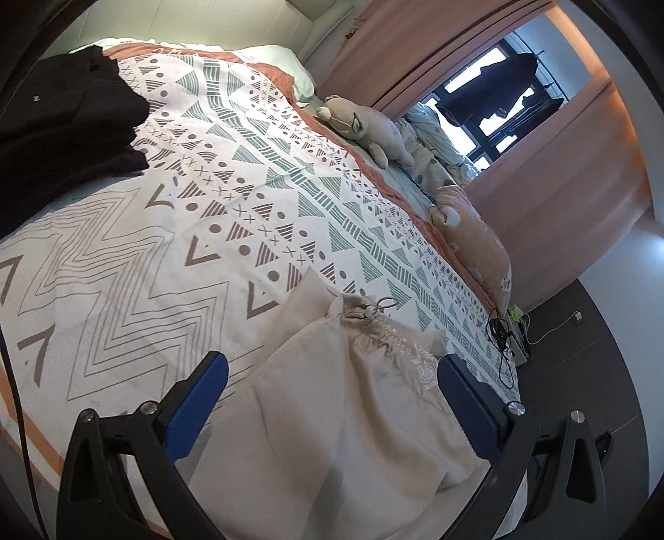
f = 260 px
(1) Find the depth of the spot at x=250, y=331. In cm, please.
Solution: That's 22.3 cm.
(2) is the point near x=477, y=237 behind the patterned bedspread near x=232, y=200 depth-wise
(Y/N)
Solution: Y
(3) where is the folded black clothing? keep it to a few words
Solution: on the bed
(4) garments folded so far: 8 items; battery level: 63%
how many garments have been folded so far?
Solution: 8 items have been folded so far.
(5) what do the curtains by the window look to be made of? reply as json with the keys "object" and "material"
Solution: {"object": "curtains", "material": "fabric"}
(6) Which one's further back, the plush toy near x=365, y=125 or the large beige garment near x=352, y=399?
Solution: The plush toy sits farther back.
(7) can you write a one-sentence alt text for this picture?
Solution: A gripper reaches toward a beige garment on a bed with a geometric-patterned cover, with pink curtains and a window behind.
